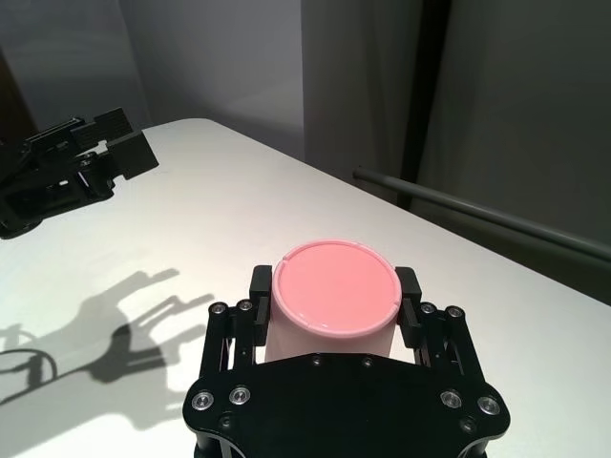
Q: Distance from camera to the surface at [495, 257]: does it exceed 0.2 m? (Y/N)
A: Y
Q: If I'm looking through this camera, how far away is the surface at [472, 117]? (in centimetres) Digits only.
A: 75.9
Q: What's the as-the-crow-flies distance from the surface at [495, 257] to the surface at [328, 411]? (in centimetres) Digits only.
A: 32.4
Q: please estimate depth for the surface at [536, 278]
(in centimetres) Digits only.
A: 34.1
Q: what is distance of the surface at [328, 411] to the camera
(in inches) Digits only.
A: 3.8
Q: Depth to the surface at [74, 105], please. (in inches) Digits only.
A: 34.2
